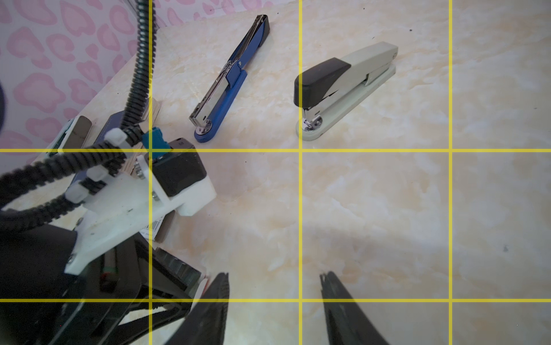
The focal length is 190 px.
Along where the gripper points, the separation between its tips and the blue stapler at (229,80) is 29.9 cm.
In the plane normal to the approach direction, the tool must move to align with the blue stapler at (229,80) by 7.1 cm left and 7.1 cm up.
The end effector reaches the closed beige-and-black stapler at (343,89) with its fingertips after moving 8.5 cm right, 6.7 cm up and 18.1 cm forward.
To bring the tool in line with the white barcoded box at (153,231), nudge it left.
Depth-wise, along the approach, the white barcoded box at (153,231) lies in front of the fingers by 11.7 cm.
